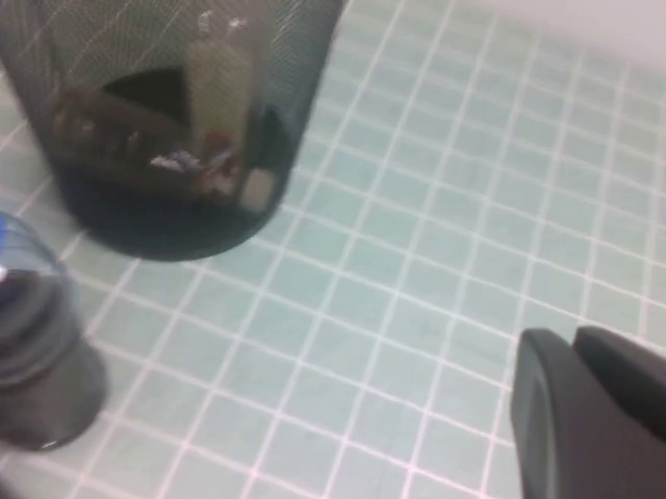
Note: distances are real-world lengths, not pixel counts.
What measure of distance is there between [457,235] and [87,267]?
0.984 ft

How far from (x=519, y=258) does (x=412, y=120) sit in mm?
172

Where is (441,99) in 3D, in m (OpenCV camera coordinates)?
(0.109, -0.162, 0.626)

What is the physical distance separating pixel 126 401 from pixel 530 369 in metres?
0.371

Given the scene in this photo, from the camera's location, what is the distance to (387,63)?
64.2 cm

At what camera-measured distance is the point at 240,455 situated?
1.375 feet

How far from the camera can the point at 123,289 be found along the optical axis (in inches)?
18.72

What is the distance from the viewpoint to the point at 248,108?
40.6cm

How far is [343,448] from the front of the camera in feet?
1.412

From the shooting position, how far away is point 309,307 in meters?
0.487

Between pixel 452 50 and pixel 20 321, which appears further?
pixel 452 50

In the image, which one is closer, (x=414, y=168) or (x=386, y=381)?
(x=386, y=381)

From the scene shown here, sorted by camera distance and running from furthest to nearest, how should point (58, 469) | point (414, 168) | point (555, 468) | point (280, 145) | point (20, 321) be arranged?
point (414, 168)
point (280, 145)
point (58, 469)
point (20, 321)
point (555, 468)

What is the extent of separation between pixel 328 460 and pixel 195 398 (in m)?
0.100

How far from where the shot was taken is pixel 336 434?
0.435 m

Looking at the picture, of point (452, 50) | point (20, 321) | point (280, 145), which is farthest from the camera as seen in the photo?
point (452, 50)

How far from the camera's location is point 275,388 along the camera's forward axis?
1.470 feet

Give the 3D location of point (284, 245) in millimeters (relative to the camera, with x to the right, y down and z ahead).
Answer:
(-38, -14, 515)

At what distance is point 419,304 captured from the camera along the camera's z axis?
50.1 cm

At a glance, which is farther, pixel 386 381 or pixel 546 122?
pixel 546 122

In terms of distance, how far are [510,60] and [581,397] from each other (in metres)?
0.638

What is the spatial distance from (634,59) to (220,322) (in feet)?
1.705

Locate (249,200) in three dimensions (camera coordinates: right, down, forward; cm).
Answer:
(-6.3, -4.8, 48.2)
